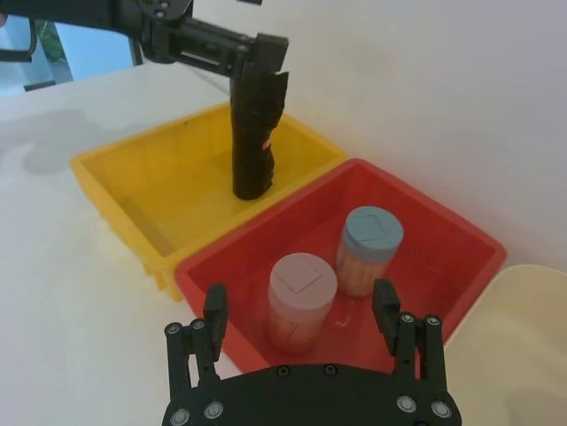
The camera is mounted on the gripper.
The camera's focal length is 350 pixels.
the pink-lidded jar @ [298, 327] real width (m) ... 0.05
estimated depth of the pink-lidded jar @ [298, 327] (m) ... 0.26
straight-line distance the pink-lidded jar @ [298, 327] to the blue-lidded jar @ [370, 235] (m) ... 0.10
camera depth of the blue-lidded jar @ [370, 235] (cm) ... 29
